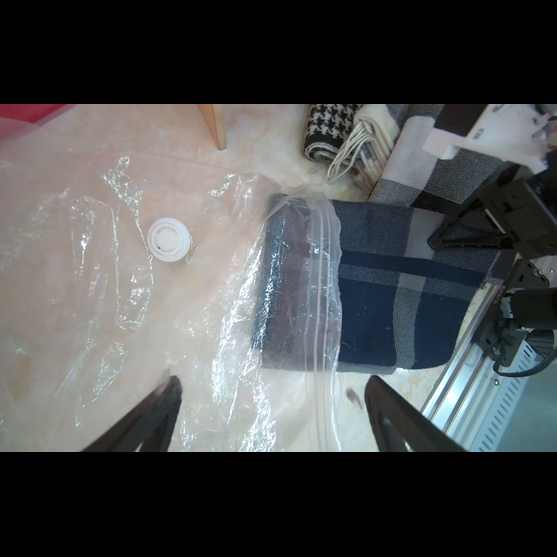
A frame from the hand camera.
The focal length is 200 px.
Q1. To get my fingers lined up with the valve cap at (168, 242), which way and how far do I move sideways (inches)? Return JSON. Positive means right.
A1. {"right_in": -6}

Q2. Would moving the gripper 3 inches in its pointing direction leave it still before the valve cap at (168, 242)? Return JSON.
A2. {"answer": true}

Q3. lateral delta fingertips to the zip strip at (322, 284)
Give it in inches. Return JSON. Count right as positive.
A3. {"right_in": 2}

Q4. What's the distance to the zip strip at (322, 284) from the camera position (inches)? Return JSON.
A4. {"answer_in": 7}

